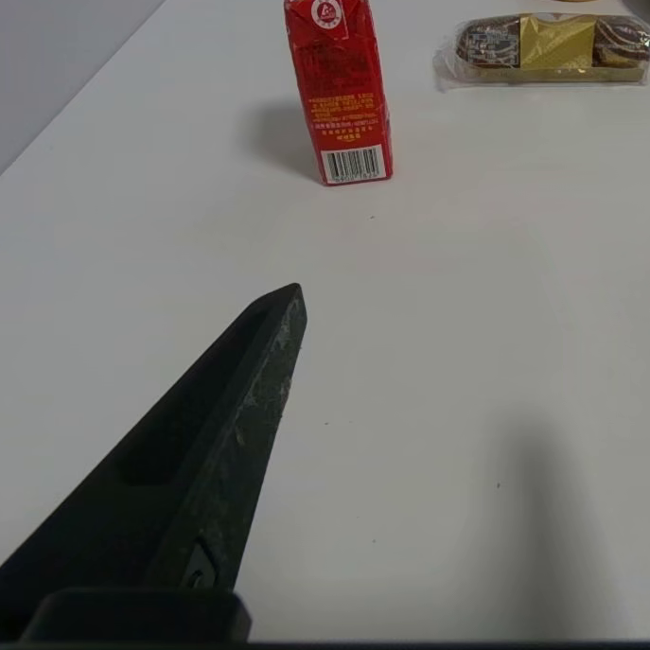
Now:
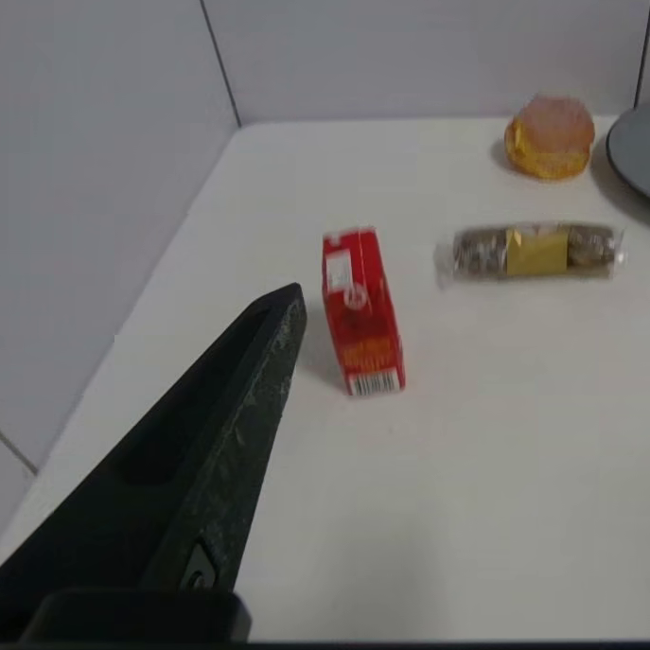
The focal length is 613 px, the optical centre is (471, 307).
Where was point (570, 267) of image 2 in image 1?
[597, 64]
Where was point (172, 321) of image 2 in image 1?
[116, 116]
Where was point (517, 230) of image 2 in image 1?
[533, 16]
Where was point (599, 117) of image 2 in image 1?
out of view
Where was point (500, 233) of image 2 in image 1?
[513, 21]
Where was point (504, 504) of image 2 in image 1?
[512, 294]
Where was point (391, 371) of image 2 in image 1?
[374, 149]
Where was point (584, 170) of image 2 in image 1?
out of view
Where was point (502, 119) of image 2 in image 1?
out of view
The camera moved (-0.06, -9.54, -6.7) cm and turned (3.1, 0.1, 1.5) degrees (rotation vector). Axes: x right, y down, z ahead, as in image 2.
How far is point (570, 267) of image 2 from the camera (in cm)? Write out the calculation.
Match in image 1: (597, 64)
Lens distortion: small
Without the rotation = (597, 64) rotated by (-3.1, -0.1, -1.5) degrees = (588, 99)
Disparity in y = 99 - 267 = -168 px
Pixels from centre = 99 - 307 = -208 px
Depth = (focal length · move down - pixels from centre · move ahead) / disparity = (613 · (-9.54) - (-208) · (-6.7)) / (-168) = (-5848.02 - 1393.6) / (-168) = -7241.62 / (-168) = 43.1 cm
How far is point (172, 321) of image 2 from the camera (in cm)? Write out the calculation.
Match in image 1: (116, 116)
Lens distortion: small
Without the rotation = (116, 116) rotated by (-3.1, -0.1, -1.5) degrees = (115, 161)
Disparity in y = 161 - 321 = -160 px
Pixels from centre = 161 - 307 = -146 px
Depth = (focal length · move down - pixels from centre · move ahead) / disparity = (613 · (-9.54) - (-146) · (-6.7)) / (-160) = (-5848.02 - 978.2) / (-160) = -6826.22 / (-160) = 42.7 cm
